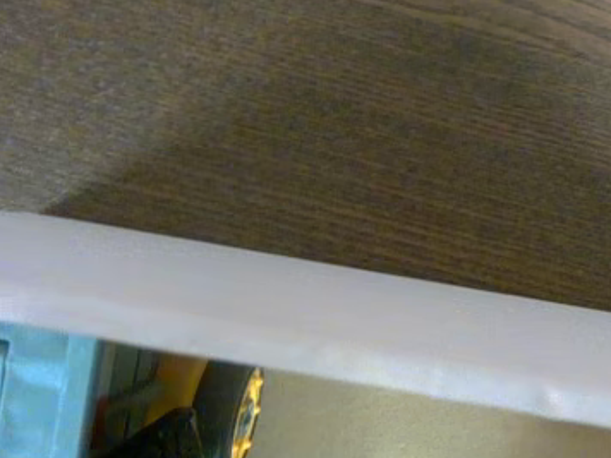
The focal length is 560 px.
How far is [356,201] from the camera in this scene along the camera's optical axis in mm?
143

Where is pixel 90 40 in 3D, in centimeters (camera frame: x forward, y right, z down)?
(15.4, -5.5, -4.9)

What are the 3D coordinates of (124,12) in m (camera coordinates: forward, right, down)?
(0.153, -0.046, -0.056)

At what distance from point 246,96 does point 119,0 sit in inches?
1.64

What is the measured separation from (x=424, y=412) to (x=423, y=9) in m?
0.104

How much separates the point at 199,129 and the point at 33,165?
0.144 feet

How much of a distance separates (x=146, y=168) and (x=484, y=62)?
3.59 inches

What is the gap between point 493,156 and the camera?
0.138m

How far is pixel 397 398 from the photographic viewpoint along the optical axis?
0.458 feet

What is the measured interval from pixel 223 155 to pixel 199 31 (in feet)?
0.107

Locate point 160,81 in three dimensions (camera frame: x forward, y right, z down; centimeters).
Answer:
(15.1, -3.6, -3.8)

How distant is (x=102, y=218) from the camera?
0.500 ft

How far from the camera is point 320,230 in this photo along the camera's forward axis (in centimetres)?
14.4

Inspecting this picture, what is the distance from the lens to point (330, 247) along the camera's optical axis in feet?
0.471

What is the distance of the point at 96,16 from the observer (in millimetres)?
154

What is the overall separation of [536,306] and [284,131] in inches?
3.01

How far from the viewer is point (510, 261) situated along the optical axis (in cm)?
13.7

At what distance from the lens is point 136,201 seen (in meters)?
0.151
